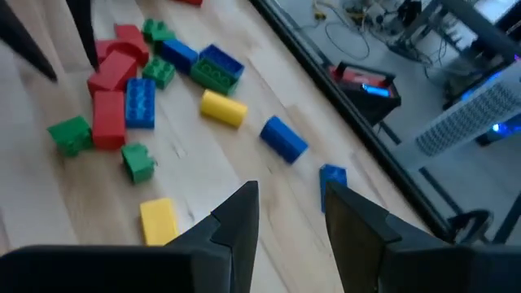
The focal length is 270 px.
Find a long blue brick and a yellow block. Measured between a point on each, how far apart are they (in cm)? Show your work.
Long blue brick: at (279, 137), depth ≈ 35.5 cm
Yellow block: at (225, 109), depth ≈ 35.2 cm
Difference in the image plane ≈ 8.1 cm
Depth difference = 35.5 - 35.2 = 0.3 cm
Total distance = √(difference in the image plane² + depth difference²) = √(8.1² + 0.3²) = 8.1 cm
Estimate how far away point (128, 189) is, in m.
0.282
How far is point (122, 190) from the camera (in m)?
0.280
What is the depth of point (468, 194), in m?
1.891
